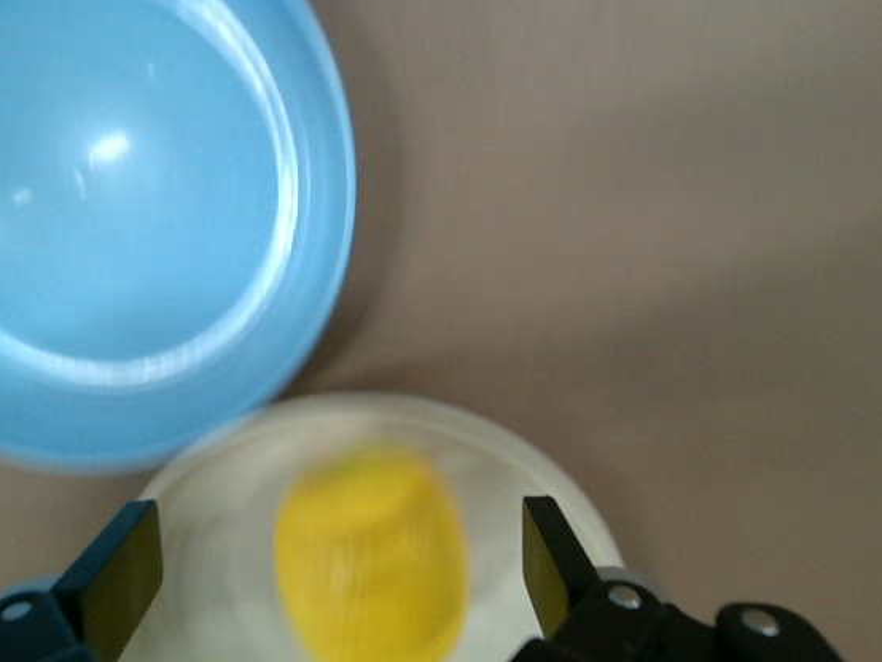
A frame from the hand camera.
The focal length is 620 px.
How far left/right must the TCP travel to sit in line with the lemon at pixel 370,554 (cm)? Digits only. Use signs: + is right.

0.6

gripper pushed 1 cm where it points... still short of the lemon at pixel 370,554? Reply YES or NO.

YES.

